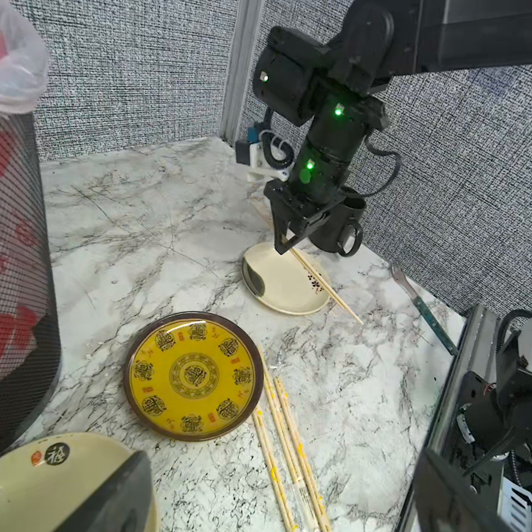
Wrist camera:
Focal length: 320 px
Horizontal move in the image needed to bring the cream plate at pixel (293, 294) to the yellow plate at pixel (193, 377): left.
Vertical direction in the photo, the cream plate at pixel (293, 294) to the yellow plate at pixel (193, 377): down.
